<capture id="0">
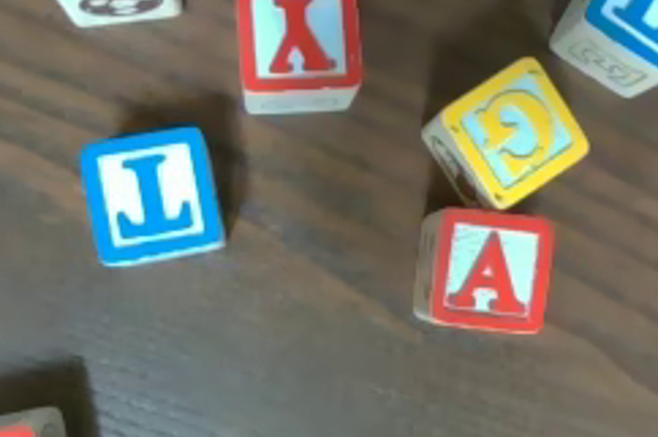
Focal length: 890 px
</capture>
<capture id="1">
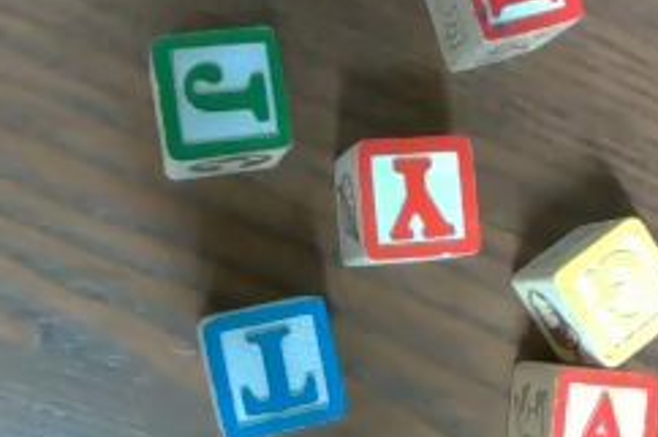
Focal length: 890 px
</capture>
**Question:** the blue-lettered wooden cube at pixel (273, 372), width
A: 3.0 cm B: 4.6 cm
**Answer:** A

